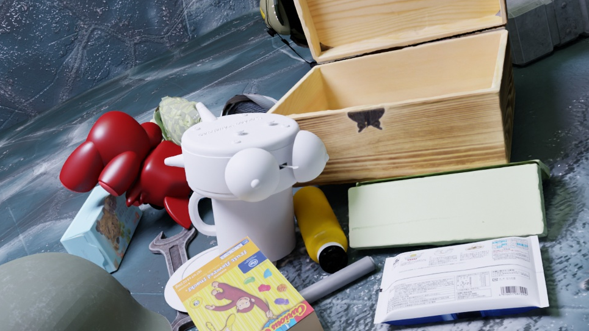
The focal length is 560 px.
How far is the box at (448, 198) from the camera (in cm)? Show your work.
Opposite edges: (348, 215), (543, 197)
Actual size ~ 19.6 cm
Apparent size = sqrt((543 - 348)**2 + (215 - 197)**2) = 196 px
Depth = focal length * actual size / apparent size = 560 * 19.6 / 196 = 56.0 cm
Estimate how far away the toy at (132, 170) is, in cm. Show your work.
Opposite edges: (59, 177), (190, 220)
Actual size ~ 20.4 cm
Apparent size = sqrt((190 - 59)**2 + (220 - 177)**2) = 138 px
Depth = focal length * actual size / apparent size = 560 * 20.4 / 138 = 82.8 cm
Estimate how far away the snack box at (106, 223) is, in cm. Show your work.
Opposite edges: (122, 195), (90, 261)
Actual size ~ 11.0 cm
Apparent size = sqrt((122 - 90)**2 + (261 - 195)**2) = 73 px
Depth = focal length * actual size / apparent size = 560 * 11.0 / 73 = 84.4 cm
